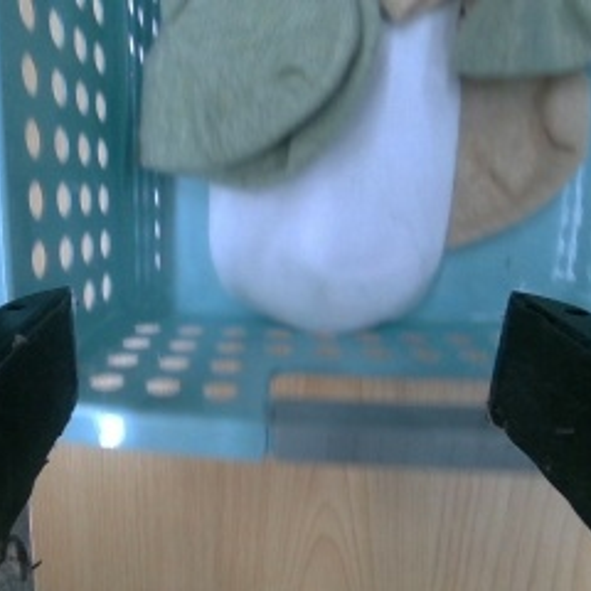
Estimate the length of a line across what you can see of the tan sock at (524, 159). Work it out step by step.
Actual size ~ 3.7 cm
Endpoints: (458, 153), (576, 164)
Size in pixels = sqrt((576 - 458)**2 + (164 - 153)**2) = 119 px
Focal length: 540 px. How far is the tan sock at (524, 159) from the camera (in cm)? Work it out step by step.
Distance = focal length * actual size / size in pixels = 540 * 3.7 / 119 = 16.8 cm
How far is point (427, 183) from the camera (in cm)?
17.4
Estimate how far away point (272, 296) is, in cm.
18.0
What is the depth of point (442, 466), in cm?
12.4
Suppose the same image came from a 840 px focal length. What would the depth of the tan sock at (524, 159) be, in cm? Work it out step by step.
Distance = focal length * actual size / size in pixels = 840 * 3.7 / 119 = 26.1 cm
